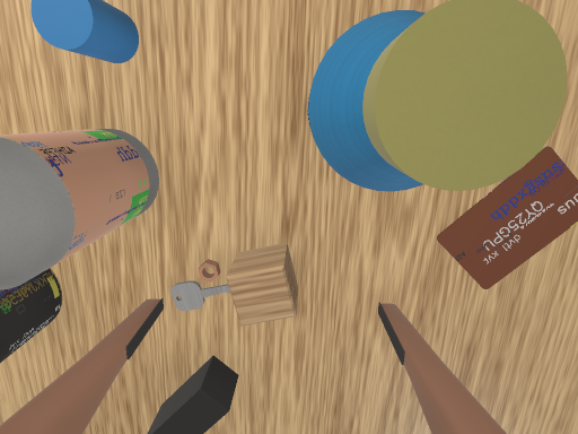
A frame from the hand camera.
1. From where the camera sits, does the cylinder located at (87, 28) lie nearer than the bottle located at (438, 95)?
No
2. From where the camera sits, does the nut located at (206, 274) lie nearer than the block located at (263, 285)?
No
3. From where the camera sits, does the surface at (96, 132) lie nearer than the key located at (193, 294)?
Yes
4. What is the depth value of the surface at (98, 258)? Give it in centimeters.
Approx. 24.8 centimeters
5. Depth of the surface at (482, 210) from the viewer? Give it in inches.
Approx. 8.8 inches
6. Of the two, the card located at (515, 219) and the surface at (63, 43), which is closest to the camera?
The surface at (63, 43)
